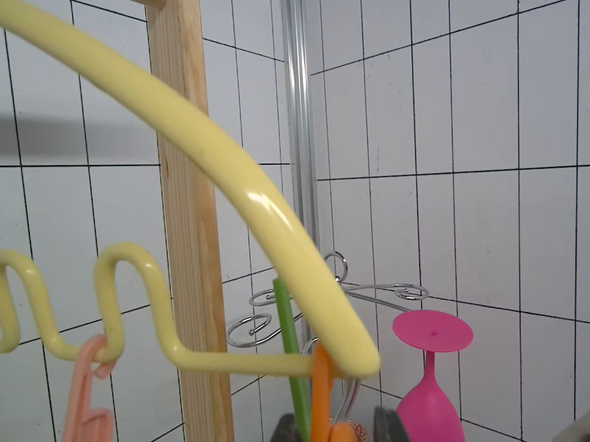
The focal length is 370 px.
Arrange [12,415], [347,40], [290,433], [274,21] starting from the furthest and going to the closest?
[274,21]
[347,40]
[12,415]
[290,433]

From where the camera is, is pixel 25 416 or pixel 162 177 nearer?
pixel 162 177

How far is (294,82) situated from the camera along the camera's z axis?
614 mm

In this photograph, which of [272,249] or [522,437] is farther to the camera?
[522,437]

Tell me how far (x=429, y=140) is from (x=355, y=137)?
0.396 ft

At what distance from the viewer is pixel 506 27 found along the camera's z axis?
0.41 m

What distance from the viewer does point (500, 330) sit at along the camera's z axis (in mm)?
454

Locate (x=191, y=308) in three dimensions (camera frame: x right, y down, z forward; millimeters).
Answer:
(-75, 61, 290)

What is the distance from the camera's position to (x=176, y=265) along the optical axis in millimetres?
299

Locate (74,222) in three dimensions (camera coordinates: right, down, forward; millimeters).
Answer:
(-227, 1, 416)

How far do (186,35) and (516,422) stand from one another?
1.773 feet

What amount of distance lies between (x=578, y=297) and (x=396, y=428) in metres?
0.43

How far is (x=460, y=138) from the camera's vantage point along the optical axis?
45.8cm

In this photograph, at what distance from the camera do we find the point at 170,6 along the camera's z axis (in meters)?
0.26

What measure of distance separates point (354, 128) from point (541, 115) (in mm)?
254

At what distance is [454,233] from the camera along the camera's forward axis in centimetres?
47.8

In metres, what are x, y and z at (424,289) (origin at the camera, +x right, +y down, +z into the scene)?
(0.186, 0.091, 0.518)

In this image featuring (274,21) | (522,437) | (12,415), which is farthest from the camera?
(274,21)

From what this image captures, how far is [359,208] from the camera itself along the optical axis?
58.0 cm

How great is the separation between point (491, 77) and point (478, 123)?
51 millimetres

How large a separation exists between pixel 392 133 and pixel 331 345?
0.50 m

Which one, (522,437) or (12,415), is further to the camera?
(522,437)

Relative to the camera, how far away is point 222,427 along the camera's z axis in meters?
0.29
